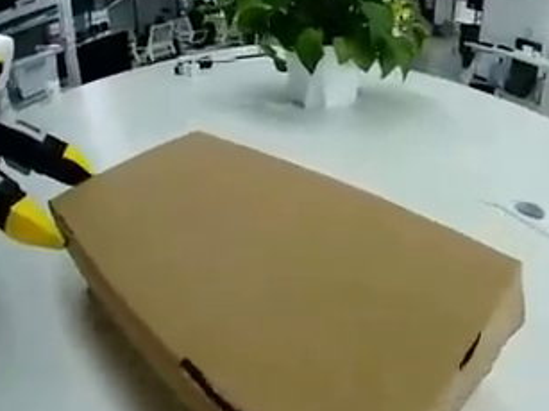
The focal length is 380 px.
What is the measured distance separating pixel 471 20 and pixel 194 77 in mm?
5472

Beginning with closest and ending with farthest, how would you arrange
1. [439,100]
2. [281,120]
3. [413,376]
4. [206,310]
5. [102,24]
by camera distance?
[413,376], [206,310], [281,120], [439,100], [102,24]

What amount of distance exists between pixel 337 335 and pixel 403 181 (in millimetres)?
343

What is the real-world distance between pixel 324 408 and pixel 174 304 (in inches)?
3.21

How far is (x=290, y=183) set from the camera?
23.9 cm

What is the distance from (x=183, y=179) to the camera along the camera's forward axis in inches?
10.22

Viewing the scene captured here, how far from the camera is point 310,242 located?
18.5 cm

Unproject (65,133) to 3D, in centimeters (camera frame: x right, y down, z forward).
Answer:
(-49.8, -19.4, 79.3)

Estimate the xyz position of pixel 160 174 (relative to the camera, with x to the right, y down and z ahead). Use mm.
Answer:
(-85, -25, 272)

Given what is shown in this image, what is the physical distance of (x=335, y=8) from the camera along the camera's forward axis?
0.572m

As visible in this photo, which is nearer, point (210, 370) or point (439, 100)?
point (210, 370)

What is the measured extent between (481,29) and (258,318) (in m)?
5.794

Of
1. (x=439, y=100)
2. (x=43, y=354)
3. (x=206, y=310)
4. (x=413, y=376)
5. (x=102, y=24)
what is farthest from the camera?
(x=102, y=24)

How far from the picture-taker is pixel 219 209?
220 mm

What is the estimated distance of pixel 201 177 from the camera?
0.258 meters

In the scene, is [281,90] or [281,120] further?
[281,90]

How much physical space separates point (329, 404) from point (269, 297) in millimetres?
57

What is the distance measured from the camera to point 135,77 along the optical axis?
130.9cm

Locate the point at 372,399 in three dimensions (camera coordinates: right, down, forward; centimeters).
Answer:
(3.2, 6.3, 10.8)

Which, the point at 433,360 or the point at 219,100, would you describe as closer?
the point at 433,360

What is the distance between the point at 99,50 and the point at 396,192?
2.709 metres

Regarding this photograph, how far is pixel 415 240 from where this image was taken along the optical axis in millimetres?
179

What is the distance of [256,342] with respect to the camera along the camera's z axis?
135mm
